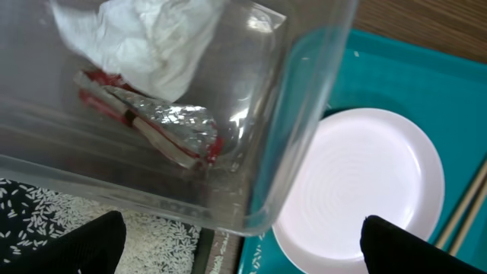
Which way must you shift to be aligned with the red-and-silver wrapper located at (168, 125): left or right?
left
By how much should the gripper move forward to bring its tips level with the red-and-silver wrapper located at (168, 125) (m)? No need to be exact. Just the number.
0.13
